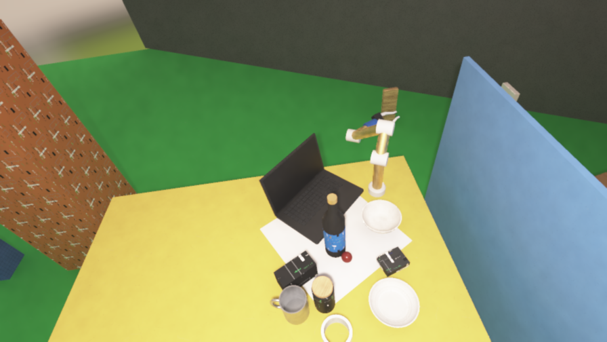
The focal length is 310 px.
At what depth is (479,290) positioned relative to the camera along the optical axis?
4.078 feet

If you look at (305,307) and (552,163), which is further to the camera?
(305,307)

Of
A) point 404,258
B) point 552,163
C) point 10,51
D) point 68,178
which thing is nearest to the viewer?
point 552,163

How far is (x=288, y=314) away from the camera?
90.7 cm

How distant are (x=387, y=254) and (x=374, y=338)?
0.271 m

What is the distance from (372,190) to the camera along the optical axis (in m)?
1.265

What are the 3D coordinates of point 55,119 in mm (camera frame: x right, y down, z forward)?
(-1330, -275, 1647)

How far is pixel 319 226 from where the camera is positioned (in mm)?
1197

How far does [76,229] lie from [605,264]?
237.4cm

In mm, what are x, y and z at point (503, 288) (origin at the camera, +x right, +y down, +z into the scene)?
(699, 410, 1075)

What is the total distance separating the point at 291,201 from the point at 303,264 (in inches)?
13.32

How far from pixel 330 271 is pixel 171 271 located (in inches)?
23.42

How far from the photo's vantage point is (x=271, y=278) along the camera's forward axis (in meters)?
1.085

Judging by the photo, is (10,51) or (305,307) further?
(10,51)

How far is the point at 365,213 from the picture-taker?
1.197 metres

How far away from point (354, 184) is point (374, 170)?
169 mm

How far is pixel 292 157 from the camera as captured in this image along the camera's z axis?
1.227 m

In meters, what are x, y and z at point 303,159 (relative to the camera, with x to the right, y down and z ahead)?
(-0.001, -0.047, 1.281)

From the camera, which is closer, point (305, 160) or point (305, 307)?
point (305, 307)

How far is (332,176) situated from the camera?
1.372 meters

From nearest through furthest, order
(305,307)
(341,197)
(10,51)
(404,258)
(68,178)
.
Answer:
(305,307) → (404,258) → (341,197) → (10,51) → (68,178)

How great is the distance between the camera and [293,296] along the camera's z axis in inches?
39.83

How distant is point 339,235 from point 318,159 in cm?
43.7
